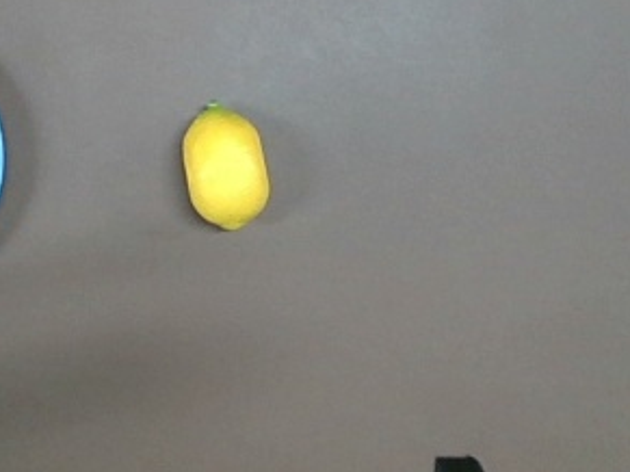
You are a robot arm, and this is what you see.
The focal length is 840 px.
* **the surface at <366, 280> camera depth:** 0.66 meters
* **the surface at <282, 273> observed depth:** 0.65 meters
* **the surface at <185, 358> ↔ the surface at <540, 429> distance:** 0.29 meters
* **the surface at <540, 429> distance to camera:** 0.69 meters
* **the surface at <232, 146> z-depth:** 0.58 meters
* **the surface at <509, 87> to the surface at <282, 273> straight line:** 0.23 meters
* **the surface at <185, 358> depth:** 0.65 meters
